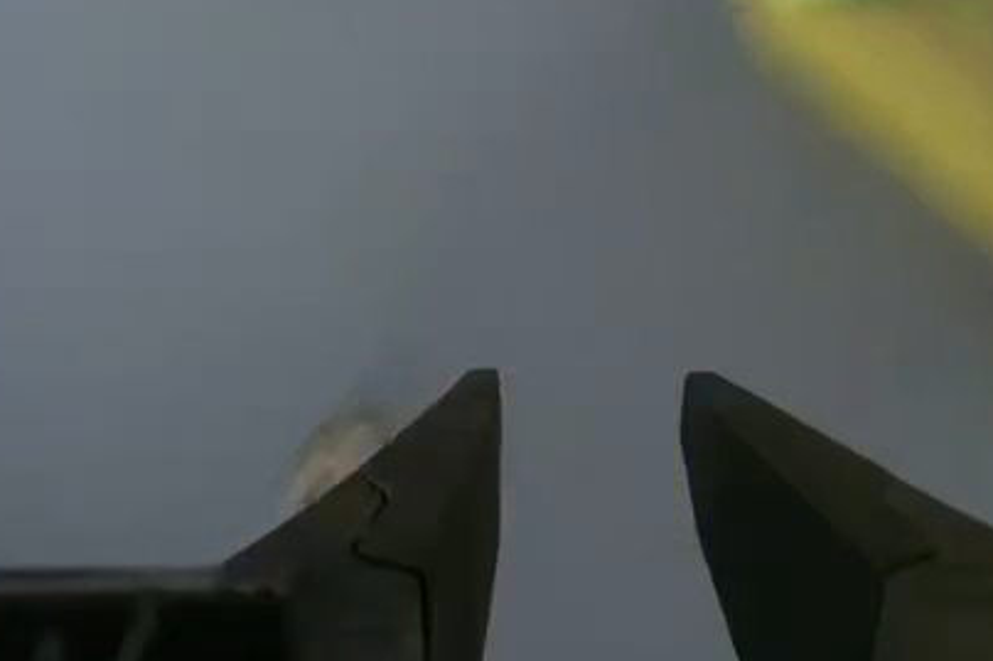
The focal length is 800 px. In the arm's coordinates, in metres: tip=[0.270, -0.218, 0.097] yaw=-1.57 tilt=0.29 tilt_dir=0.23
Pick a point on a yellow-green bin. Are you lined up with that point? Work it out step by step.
Yellow-green bin: pixel (959, 89)
Where the gripper would land: (589, 309)
Error right in the picture ≈ 0.093 m
Error up in the picture ≈ 0.057 m
Picture right, in the arm's axes = (cos(yaw), sin(yaw)) = (cos(-1.57), sin(-1.57)) = (0.001, -1.000)
Picture up, in the arm's axes = (-sin(yaw), cos(yaw)) = (1.000, 0.001)
Move = error right * picture right + error up * picture up = 0.093 * (0.001, -1.000) + 0.057 * (1.000, 0.001) = (0.057, -0.093) m
New position = tip + move = (0.270, -0.218) + (0.057, -0.093) = (0.327, -0.311) m
Length of the move = sqrt(0.057^2 + (-0.093)^2) = 0.109 m
Lined up (within 0.02 m)? 0.109 >= 0.02, so no
